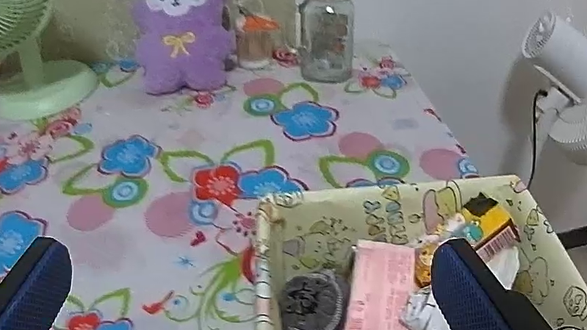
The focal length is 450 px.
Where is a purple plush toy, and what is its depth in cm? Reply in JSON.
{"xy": [180, 29], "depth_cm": 62.2}
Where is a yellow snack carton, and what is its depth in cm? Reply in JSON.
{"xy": [493, 223], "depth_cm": 25.3}
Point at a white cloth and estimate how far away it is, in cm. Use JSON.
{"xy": [430, 323], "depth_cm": 22.7}
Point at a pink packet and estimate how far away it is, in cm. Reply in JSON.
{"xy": [375, 311], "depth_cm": 24.5}
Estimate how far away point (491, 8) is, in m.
0.747
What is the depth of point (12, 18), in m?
0.505
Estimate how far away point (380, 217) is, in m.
0.301
